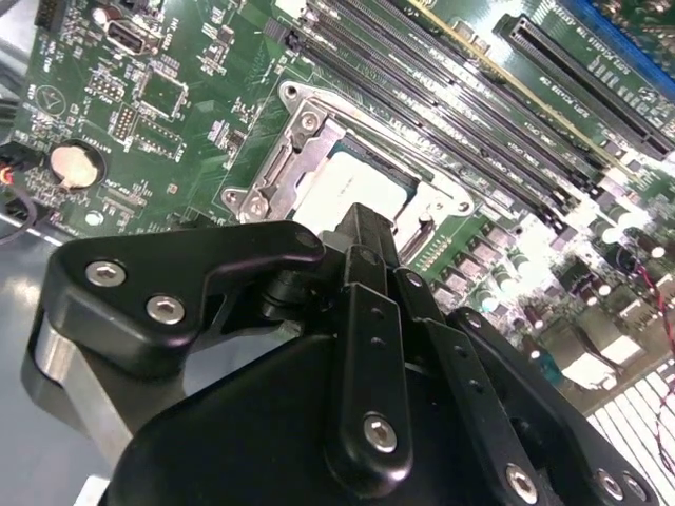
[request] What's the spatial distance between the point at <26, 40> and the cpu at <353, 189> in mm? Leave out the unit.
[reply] 157
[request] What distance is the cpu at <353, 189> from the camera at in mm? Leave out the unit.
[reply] 189
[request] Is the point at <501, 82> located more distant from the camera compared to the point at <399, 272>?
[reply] yep
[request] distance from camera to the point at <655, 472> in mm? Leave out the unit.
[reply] 184
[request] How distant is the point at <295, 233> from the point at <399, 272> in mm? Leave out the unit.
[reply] 35
